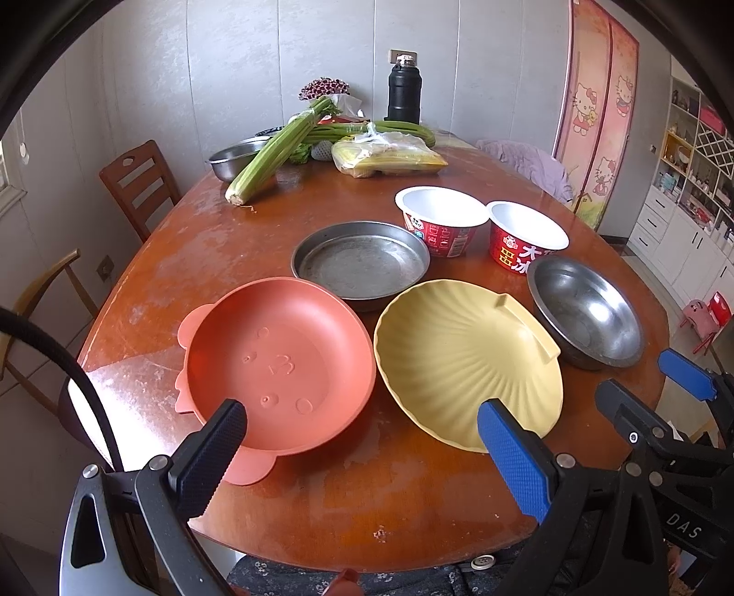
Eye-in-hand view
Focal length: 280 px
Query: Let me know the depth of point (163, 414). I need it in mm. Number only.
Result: 175
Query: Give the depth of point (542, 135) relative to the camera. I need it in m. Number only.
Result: 1.123
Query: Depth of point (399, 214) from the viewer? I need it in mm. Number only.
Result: 379
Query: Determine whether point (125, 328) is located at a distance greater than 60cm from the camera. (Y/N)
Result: N
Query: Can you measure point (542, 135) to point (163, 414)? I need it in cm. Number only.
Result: 191.1
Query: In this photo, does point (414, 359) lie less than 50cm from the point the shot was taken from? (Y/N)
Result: Y
